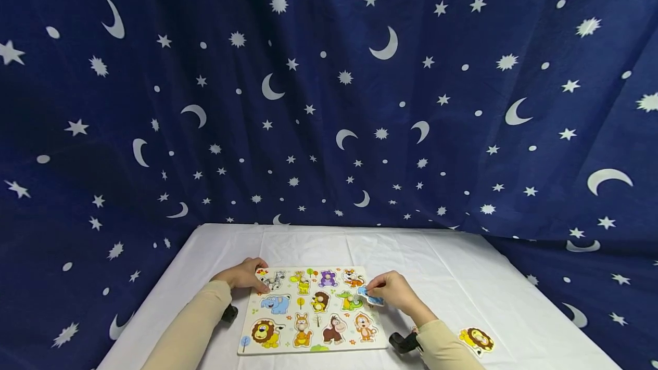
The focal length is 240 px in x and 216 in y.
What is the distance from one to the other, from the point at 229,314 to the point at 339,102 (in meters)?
0.570

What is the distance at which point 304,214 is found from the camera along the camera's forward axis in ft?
2.679

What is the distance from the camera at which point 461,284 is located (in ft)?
2.146

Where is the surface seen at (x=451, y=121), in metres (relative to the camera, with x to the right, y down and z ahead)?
(0.312, -0.180, 0.614)

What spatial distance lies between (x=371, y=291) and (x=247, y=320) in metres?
0.281

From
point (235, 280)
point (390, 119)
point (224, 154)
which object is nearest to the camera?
point (235, 280)

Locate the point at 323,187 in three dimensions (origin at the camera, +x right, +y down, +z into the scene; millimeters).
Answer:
(-18, 10, 761)

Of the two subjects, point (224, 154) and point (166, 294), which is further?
point (224, 154)

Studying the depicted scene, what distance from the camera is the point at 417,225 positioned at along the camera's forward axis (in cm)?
87.3

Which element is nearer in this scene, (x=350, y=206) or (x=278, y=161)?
(x=278, y=161)

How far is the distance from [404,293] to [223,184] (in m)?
0.589

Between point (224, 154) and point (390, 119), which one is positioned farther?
point (224, 154)

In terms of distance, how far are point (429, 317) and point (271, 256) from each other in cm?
43.3

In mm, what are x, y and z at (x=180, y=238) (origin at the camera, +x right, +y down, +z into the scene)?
(-430, 172, 684)

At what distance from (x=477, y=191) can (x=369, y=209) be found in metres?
0.319

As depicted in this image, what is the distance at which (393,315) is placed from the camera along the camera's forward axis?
1.808 feet

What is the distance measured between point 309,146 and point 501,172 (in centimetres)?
51.0

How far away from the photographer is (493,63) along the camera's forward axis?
52.5cm

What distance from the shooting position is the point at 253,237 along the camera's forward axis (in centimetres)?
75.8

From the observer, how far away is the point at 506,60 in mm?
509

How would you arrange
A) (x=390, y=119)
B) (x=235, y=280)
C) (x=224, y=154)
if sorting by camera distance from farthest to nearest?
(x=224, y=154)
(x=390, y=119)
(x=235, y=280)

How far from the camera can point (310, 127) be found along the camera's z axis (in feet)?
2.078

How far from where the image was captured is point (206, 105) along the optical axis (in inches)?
23.66
